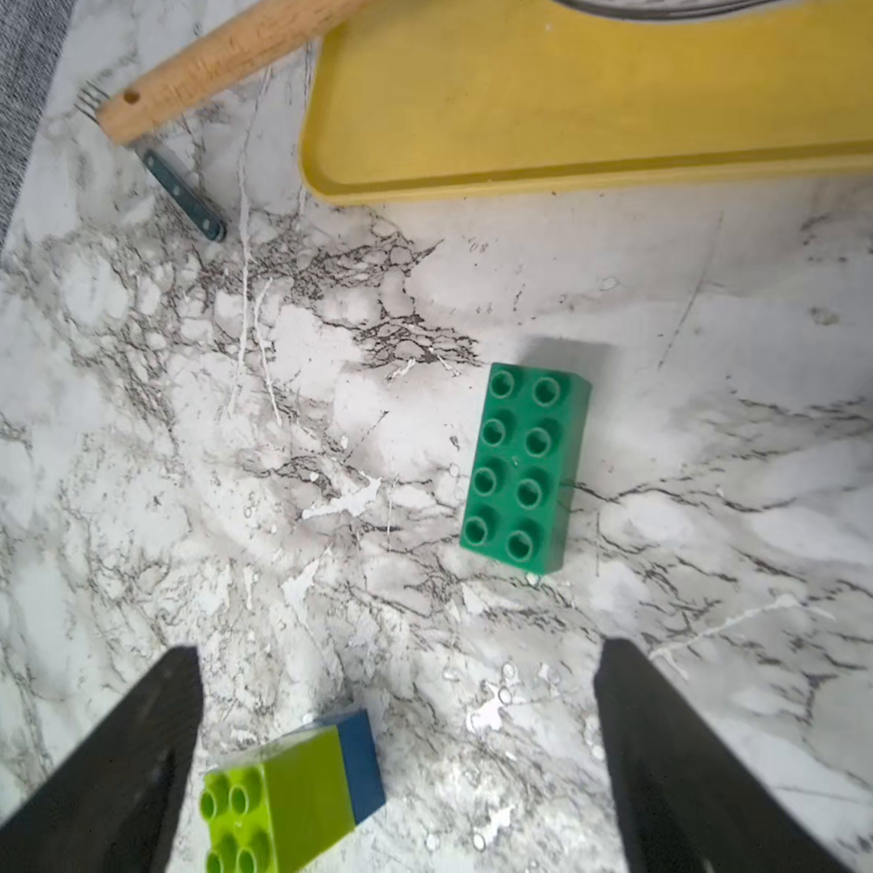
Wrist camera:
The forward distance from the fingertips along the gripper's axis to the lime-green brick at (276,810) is 3.6 centimeters.
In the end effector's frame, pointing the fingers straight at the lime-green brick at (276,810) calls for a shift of 3.9 centimeters to the left and 11.1 centimeters down.
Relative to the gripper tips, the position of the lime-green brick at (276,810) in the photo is lower.
